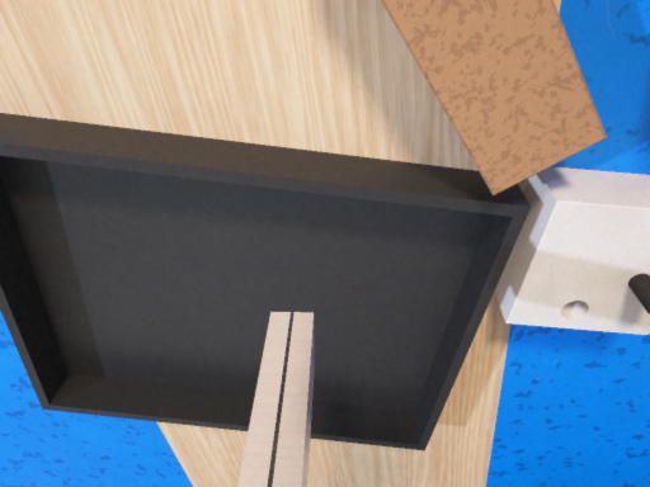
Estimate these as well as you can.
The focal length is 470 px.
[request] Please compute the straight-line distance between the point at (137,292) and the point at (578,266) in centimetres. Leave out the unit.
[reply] 19.8
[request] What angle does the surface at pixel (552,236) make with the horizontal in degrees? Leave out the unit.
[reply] 1
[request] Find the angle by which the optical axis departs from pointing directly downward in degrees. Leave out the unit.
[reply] 36
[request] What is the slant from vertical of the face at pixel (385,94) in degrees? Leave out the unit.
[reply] 90
